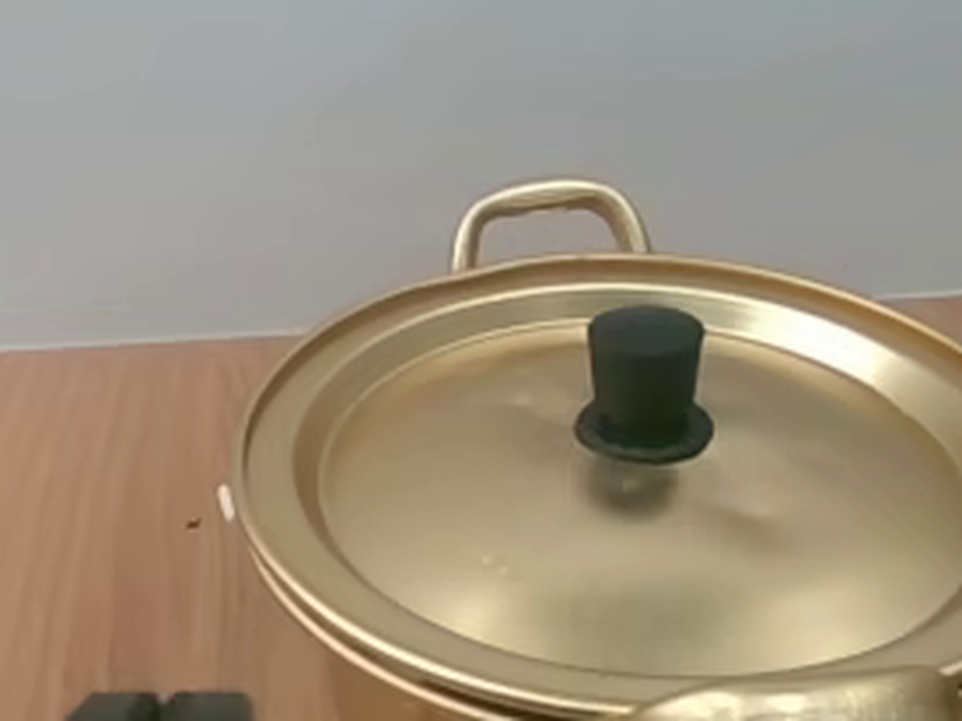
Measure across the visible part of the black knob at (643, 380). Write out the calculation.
Physical size: about 3.1 cm
Edges: (643, 306), (643, 460)
Size in the image = 460 - 306 = 154 px
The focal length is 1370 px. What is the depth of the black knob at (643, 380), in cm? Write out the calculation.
Distance = focal length * physical size / size in the image = 1370 * 3.1 / 154 = 27.6 cm
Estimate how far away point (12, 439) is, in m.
0.447
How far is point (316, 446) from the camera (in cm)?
30.2
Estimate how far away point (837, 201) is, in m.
0.474
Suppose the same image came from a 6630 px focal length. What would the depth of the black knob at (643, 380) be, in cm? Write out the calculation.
Distance = focal length * physical size / size in the image = 6630 * 3.1 / 154 = 133.5 cm
